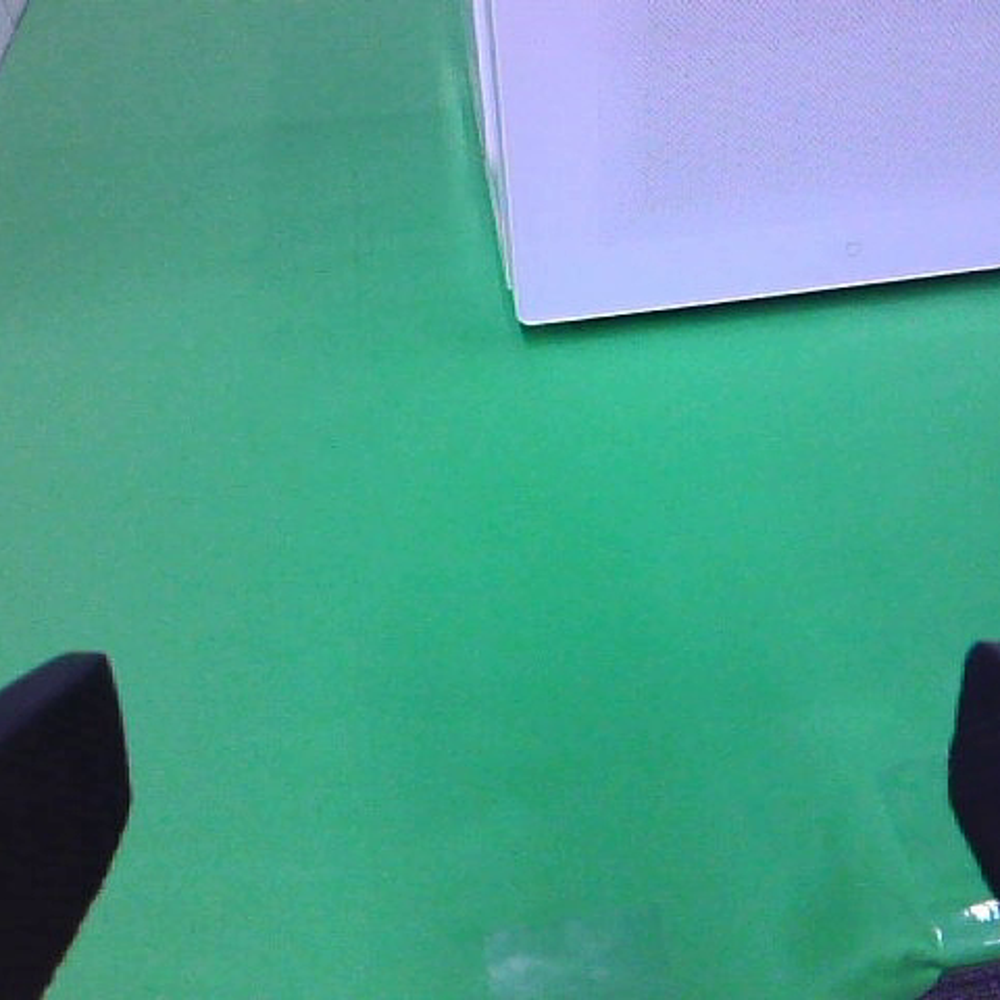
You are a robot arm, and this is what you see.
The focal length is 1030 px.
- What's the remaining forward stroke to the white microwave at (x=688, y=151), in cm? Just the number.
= 36.7
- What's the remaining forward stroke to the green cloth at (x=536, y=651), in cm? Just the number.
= 25.5
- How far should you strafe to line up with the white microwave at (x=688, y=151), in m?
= 0.069 right
